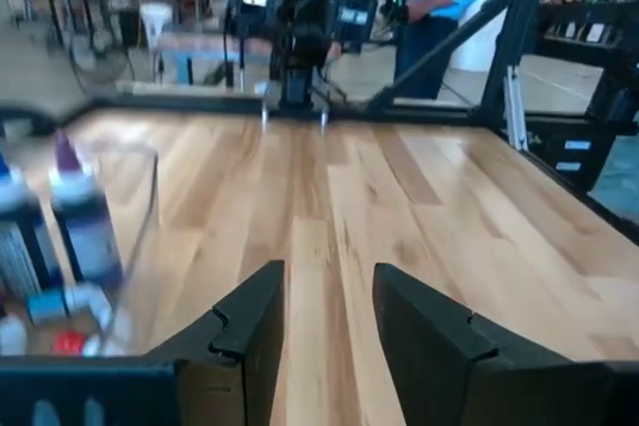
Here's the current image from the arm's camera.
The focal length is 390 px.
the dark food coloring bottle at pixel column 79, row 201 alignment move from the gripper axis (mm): left 162, down 25
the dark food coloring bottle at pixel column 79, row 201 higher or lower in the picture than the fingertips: higher
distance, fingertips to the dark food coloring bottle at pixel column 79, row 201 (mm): 223
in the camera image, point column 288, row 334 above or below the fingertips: below
